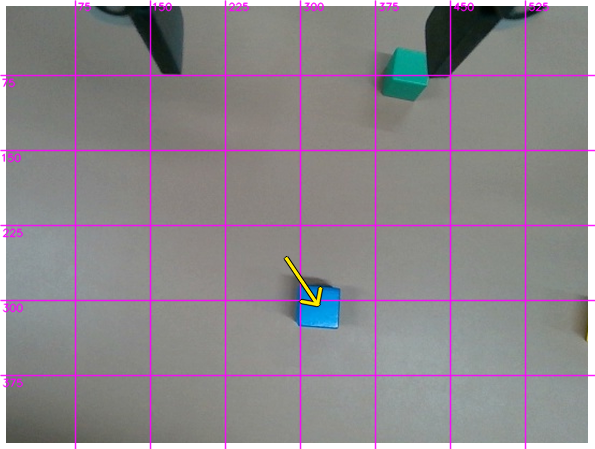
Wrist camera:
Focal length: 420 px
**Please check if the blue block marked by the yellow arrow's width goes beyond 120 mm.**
no

